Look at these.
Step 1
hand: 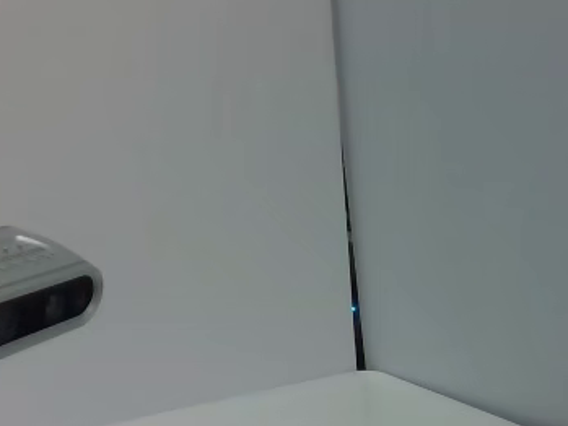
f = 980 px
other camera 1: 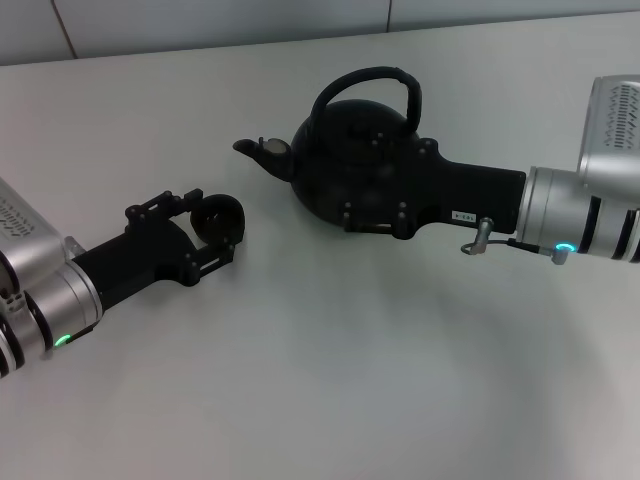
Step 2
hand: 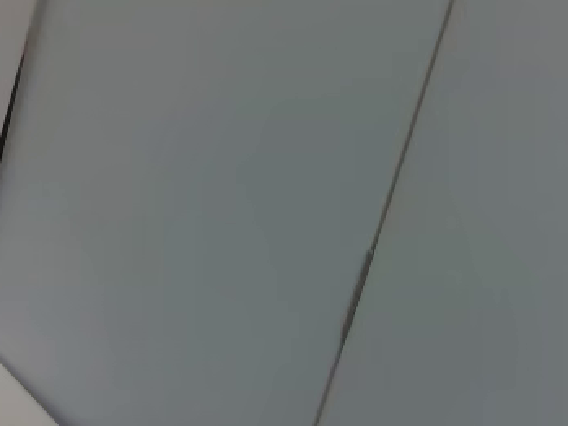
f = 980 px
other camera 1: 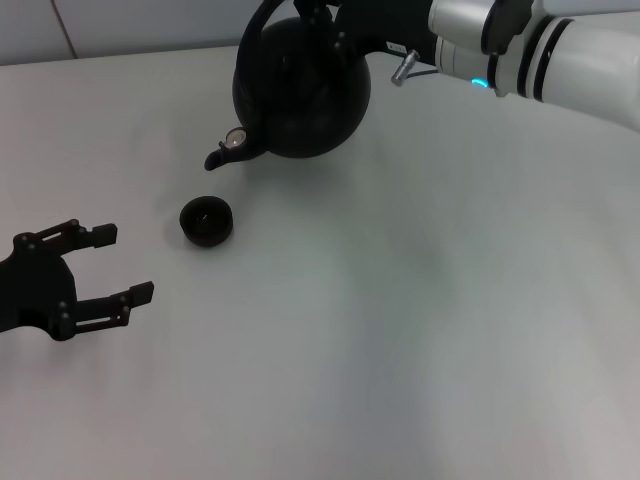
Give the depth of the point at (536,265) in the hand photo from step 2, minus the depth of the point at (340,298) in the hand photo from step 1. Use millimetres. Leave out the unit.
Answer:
-499
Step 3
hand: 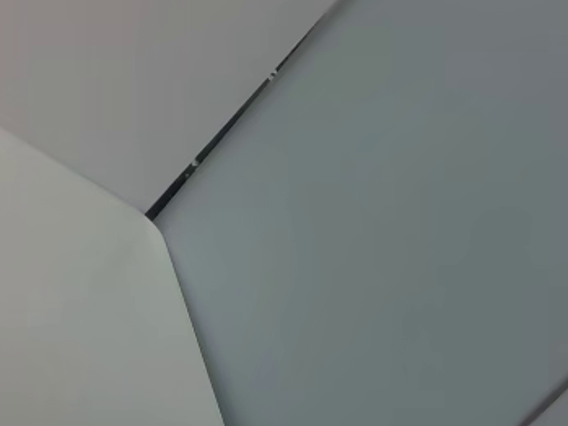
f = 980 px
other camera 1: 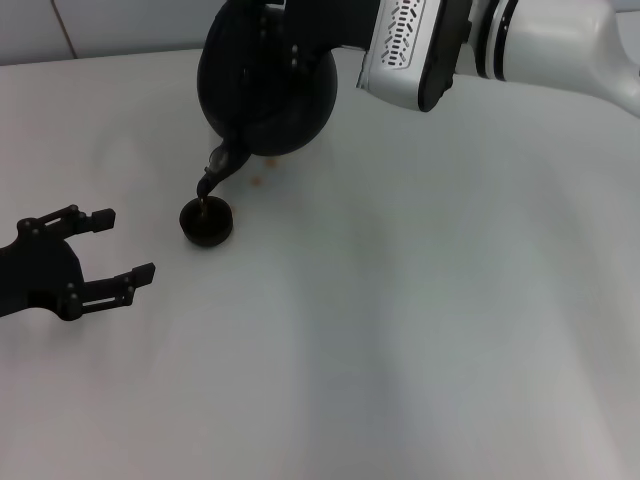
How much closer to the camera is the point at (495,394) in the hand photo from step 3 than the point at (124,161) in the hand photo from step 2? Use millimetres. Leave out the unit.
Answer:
178
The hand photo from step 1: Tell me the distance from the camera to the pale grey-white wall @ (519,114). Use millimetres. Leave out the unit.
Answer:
684
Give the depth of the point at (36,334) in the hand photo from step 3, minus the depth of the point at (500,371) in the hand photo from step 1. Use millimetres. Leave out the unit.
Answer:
-194
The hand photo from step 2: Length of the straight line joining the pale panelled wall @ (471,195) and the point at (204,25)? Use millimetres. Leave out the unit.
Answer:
240
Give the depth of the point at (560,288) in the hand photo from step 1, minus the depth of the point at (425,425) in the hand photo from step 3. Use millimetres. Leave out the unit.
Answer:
163
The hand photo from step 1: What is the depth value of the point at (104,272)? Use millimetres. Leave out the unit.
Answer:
809
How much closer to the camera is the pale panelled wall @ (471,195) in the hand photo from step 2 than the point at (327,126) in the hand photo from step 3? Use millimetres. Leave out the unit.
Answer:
258
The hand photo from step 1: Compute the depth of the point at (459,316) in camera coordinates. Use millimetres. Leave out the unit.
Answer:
779
